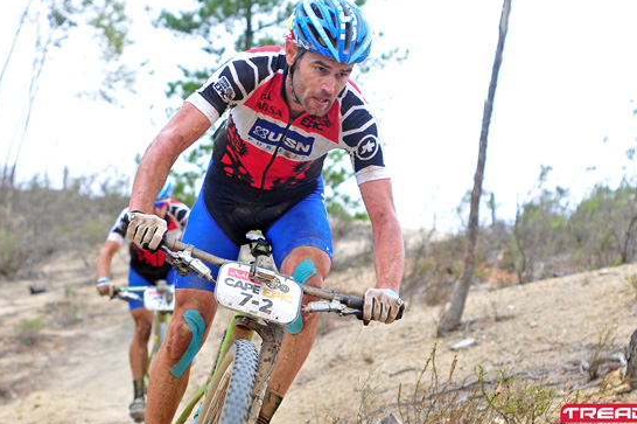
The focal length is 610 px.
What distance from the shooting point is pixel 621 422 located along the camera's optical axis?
10.2ft

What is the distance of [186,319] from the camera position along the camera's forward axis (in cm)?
297

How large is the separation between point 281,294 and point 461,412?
1.35 meters

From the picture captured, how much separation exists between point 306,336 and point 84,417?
13.5 feet

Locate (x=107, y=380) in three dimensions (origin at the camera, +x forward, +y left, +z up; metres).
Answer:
(8.68, 3.00, -2.39)

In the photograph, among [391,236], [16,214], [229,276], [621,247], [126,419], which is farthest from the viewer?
[16,214]

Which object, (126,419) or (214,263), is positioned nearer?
(214,263)

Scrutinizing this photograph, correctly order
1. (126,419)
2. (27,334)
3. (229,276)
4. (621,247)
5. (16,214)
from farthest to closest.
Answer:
(16,214) → (27,334) → (621,247) → (126,419) → (229,276)

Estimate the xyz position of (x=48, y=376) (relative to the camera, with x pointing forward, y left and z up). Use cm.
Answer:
(895, 396, -241)

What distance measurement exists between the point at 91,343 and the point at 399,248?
899cm

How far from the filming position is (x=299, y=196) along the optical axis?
11.2ft

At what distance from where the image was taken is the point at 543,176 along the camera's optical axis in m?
8.15

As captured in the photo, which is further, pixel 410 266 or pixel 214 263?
pixel 410 266

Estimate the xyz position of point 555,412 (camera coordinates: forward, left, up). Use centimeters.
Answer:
(336, -132, -111)

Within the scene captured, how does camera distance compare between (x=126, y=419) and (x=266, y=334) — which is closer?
(x=266, y=334)

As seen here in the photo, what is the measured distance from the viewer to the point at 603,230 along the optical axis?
9.47m

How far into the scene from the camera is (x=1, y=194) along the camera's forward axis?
20.5 meters

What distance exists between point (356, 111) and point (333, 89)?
1.08ft

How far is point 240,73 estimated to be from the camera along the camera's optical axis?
2969 millimetres

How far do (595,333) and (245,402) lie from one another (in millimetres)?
3895

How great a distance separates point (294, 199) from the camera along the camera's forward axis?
3.39m

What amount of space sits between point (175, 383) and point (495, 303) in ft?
14.2

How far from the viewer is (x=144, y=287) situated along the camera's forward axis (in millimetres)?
5666
